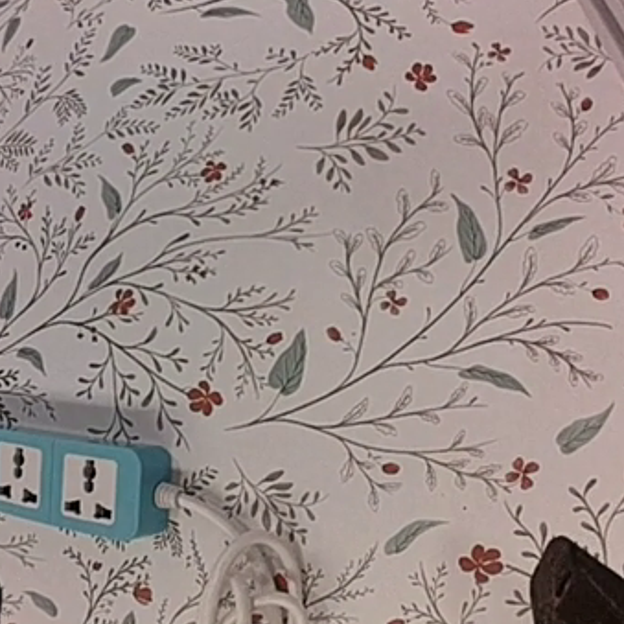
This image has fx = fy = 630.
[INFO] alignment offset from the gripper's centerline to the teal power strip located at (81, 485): left by 3.6 in, then down by 5.6 in
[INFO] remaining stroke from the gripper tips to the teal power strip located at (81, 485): 6.5 in
